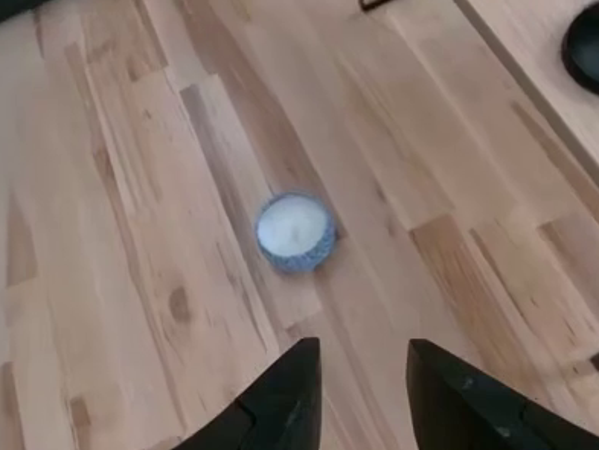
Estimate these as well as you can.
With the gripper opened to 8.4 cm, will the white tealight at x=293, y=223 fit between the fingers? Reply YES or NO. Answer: YES.
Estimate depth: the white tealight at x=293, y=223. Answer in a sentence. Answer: Along the camera's viewing axis, the white tealight at x=293, y=223 is 0.393 m out.
